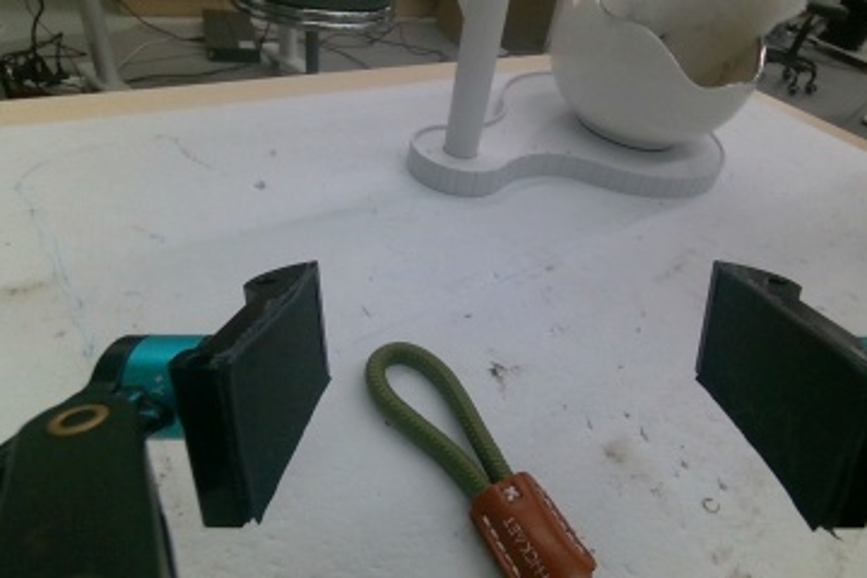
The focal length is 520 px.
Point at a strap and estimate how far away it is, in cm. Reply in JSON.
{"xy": [398, 355], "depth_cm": 19.1}
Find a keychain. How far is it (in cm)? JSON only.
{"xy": [535, 547], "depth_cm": 13.8}
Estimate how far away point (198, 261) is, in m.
0.213
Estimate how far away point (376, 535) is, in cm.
14.6
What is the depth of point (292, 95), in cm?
34.3
